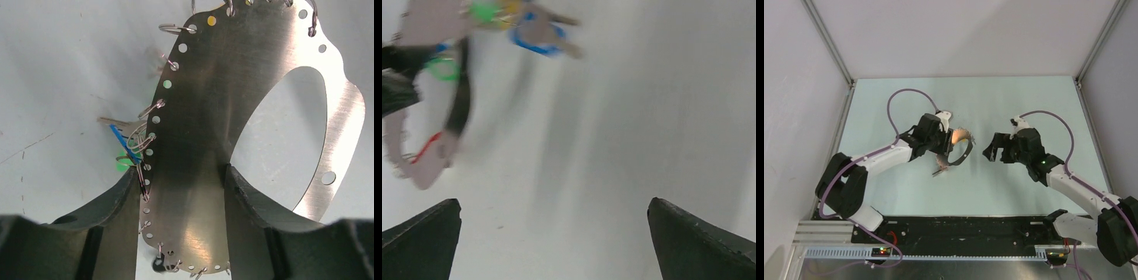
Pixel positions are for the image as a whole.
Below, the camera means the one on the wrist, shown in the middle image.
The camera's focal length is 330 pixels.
Q: How far should I advance the hand so its fingertips are level with the small coloured-headed keys located at (534,29)?
(a) 19.1 centimetres
(b) 10.1 centimetres
A: (a)
Q: Left or right of the gripper: the small coloured-headed keys located at (534,29)?
(a) left
(b) right
A: (a)
